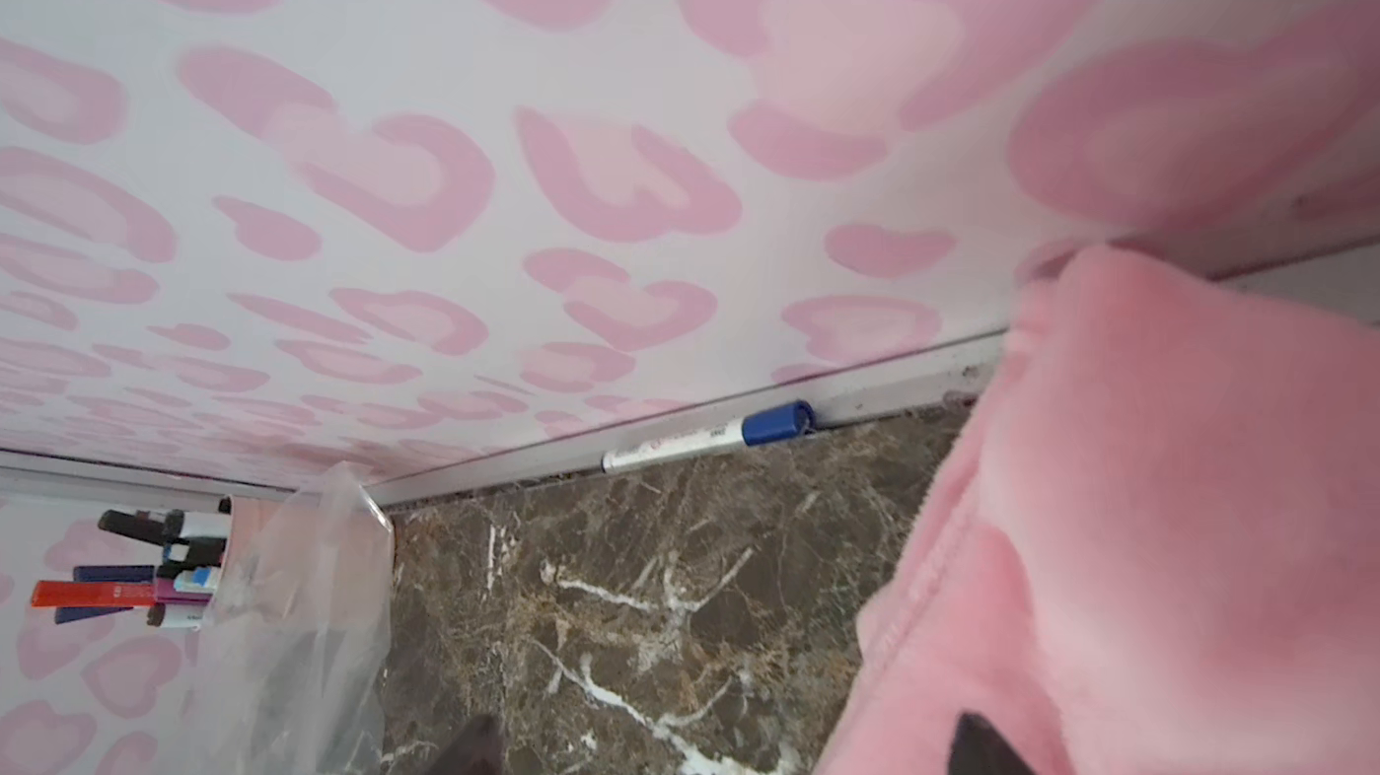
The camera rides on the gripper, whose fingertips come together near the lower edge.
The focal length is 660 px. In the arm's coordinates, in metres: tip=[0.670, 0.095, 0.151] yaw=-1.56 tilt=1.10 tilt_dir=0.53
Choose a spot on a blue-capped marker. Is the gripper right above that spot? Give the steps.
Blue-capped marker: pixel (707, 439)
Where the gripper would land: (1064, 730)
Error right in the image ≈ -0.142 m
Error up in the image ≈ 0.113 m
Image right, in the arm's axes = (cos(yaw), sin(yaw)) = (cos(-1.56), sin(-1.56)) = (0.011, -1.000)
Image up, in the arm's axes = (-sin(yaw), cos(yaw)) = (1.000, 0.011)
Move = error right × image right + error up × image up = -0.142 × (0.011, -1.000) + 0.113 × (1.000, 0.011) = (0.111, 0.143) m
New position = tip + move = (0.670, 0.095) + (0.111, 0.143) = (0.781, 0.238) m
Length of the move = √(0.111² + 0.143²) = 0.181 m
Lined up (within 0.02 m)? 0.181 ≥ 0.02, so no
